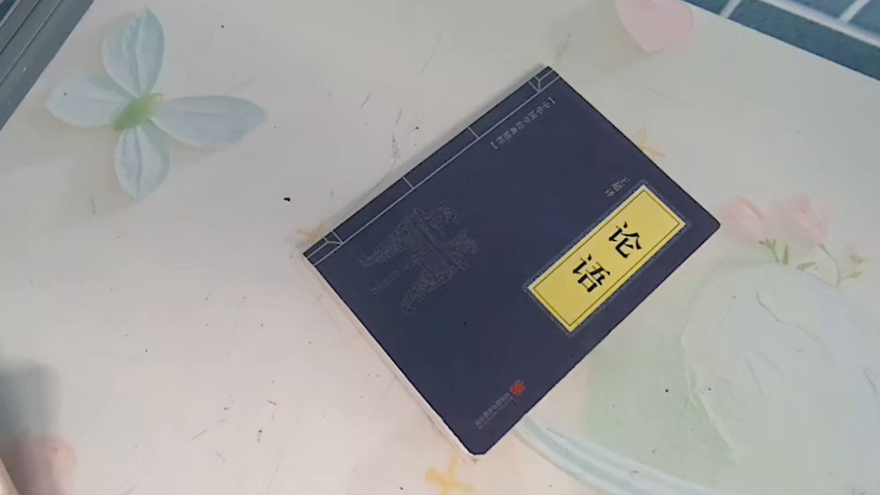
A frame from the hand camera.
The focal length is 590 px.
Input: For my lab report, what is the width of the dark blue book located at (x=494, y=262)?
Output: 127 millimeters
